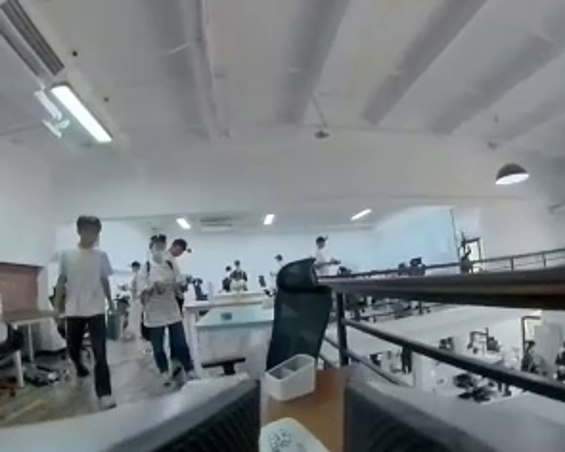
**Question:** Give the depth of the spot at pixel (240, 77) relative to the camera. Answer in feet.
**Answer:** 11.1

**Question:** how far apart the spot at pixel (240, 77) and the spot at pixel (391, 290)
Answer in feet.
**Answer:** 10.9

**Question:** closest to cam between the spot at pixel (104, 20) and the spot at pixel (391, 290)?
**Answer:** spot at pixel (391, 290)

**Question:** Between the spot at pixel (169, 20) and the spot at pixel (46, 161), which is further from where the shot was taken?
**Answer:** spot at pixel (46, 161)

